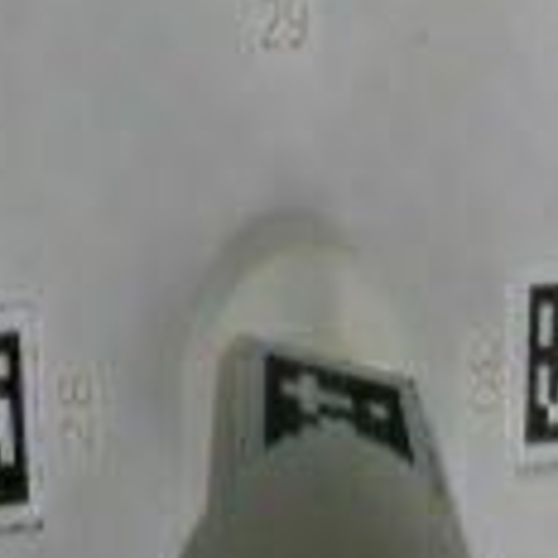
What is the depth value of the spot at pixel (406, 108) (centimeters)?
Approximately 16.1 cm.
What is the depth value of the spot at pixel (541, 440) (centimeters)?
Approximately 17.1 cm.
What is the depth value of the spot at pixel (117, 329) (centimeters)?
Approximately 15.7 cm.
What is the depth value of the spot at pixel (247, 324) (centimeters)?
Approximately 15.4 cm.
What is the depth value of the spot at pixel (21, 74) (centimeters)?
Approximately 15.0 cm.
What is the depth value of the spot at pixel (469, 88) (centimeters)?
Approximately 16.2 cm.
